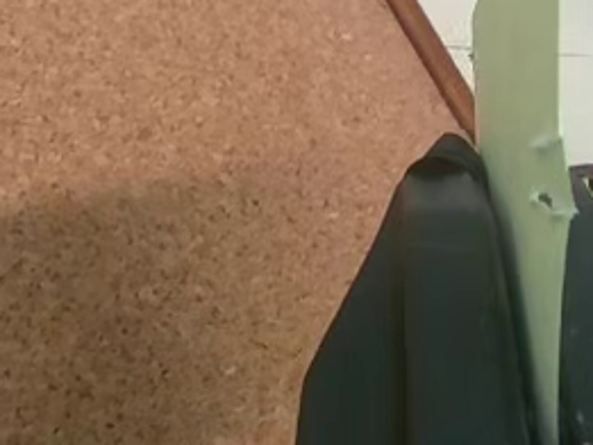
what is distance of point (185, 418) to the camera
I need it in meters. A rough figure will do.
0.16

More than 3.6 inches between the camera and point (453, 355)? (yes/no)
no

